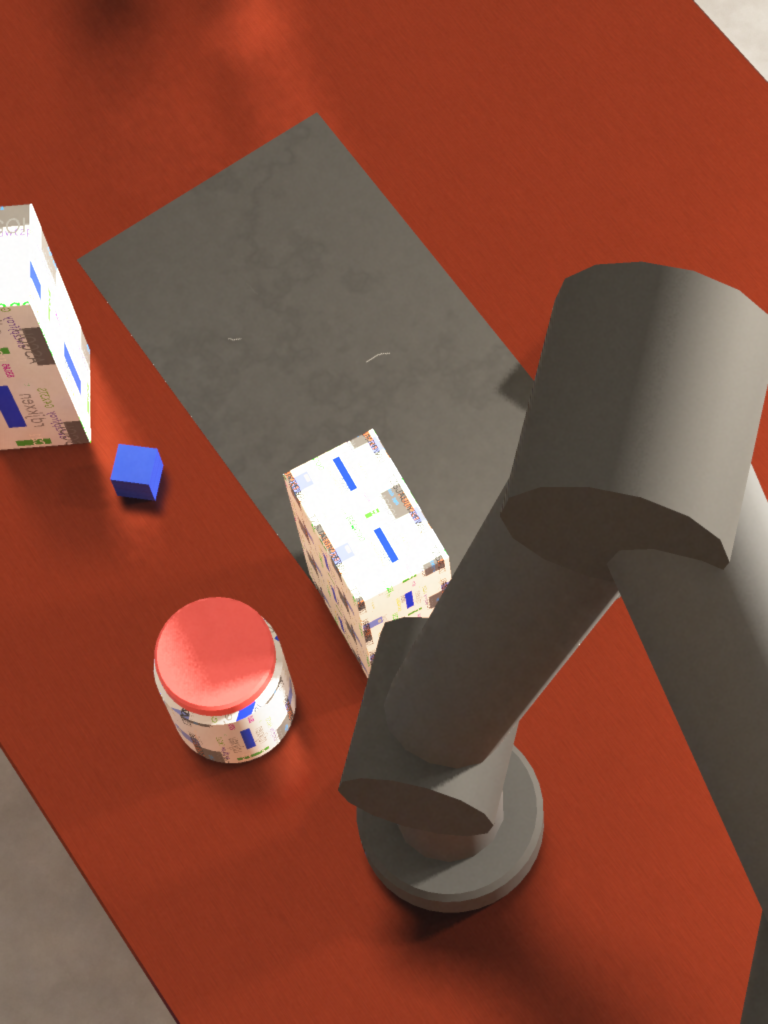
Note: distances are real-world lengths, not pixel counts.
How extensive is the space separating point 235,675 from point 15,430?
0.28m

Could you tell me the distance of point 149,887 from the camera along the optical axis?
1558 mm

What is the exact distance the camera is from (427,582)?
57.95 inches

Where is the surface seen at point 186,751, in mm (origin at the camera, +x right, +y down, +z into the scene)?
(-131, 158, 1593)

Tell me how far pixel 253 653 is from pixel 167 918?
0.19 meters

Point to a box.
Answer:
(365, 541)

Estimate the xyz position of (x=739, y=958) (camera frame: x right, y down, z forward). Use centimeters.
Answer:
(22.3, 28.0, 151.2)

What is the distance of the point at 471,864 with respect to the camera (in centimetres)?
151.3

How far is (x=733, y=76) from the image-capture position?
5.815 feet

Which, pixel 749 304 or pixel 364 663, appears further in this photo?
pixel 364 663

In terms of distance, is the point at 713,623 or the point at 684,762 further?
the point at 684,762

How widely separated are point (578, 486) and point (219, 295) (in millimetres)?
862

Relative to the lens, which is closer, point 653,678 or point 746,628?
point 746,628

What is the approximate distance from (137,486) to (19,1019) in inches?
30.49

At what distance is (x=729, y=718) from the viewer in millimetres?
958

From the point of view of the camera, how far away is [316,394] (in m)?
1.69

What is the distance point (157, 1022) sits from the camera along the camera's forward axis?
2218mm

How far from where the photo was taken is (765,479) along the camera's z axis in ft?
5.39
